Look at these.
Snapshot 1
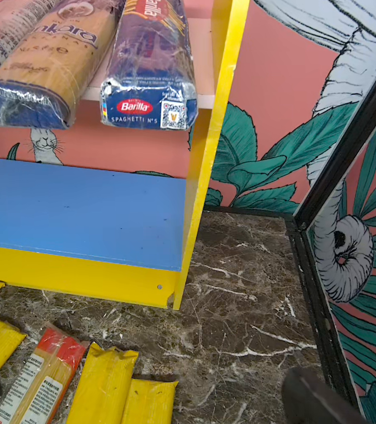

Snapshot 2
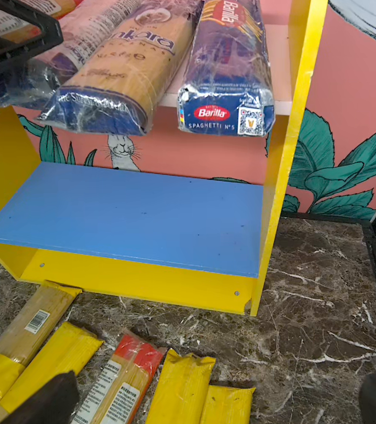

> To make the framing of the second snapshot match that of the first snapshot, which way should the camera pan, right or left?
right
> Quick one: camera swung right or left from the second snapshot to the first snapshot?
right
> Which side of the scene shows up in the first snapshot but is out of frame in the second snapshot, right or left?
right
